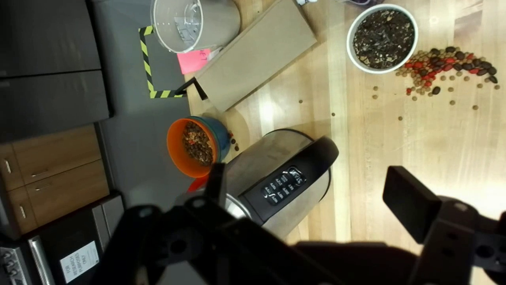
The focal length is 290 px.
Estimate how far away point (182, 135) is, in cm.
59.3
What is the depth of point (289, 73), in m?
0.487
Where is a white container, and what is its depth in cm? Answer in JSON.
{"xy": [202, 27], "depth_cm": 40.7}
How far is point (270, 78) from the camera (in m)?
0.507
